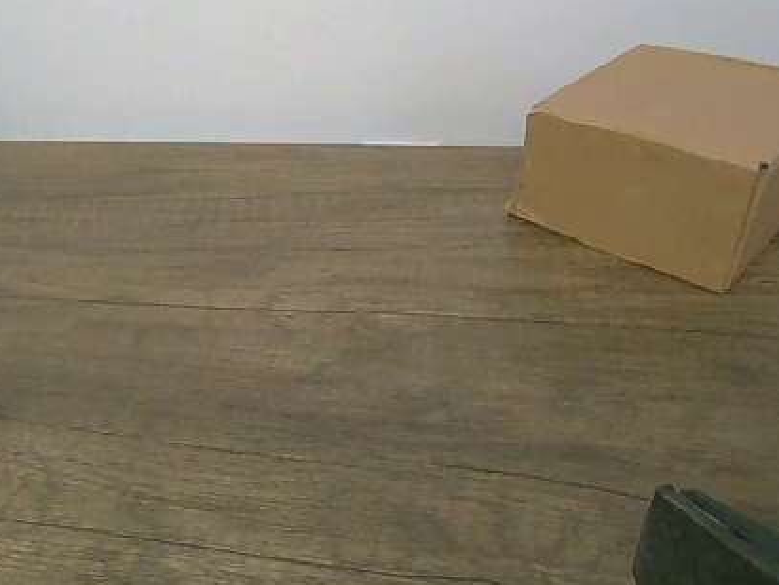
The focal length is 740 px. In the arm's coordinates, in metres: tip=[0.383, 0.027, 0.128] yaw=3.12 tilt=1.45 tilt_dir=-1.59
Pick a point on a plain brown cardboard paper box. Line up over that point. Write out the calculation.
Plain brown cardboard paper box: at (673, 158)
Spot straight below the gripper: below the image
Offset right in the image ≈ 0.152 m
Offset up in the image ≈ 0.218 m
Image right, in the arm's axes = (cos(yaw), sin(yaw)) = (cos(3.12), sin(3.12)) = (-1.000, 0.022)
Image up, in the arm's axes = (-sin(yaw), cos(yaw)) = (-0.022, -1.000)
Move = offset right × image right + offset up × image up = 0.152 × (-1.000, 0.022) + 0.218 × (-0.022, -1.000) = (-0.157, -0.215) m
Target = tip + move = (0.383, 0.027) + (-0.157, -0.215) = (0.226, -0.188) m
Distance to move = √((-0.157)² + (-0.215)²) = 0.266 m
Already lined up (within 0.02 m)? 0.266 ≥ 0.02, so no
